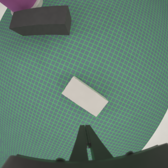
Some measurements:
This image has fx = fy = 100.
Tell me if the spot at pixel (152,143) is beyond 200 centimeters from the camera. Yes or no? No
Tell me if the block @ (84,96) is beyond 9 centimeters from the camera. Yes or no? Yes
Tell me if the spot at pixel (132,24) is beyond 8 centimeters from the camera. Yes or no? Yes
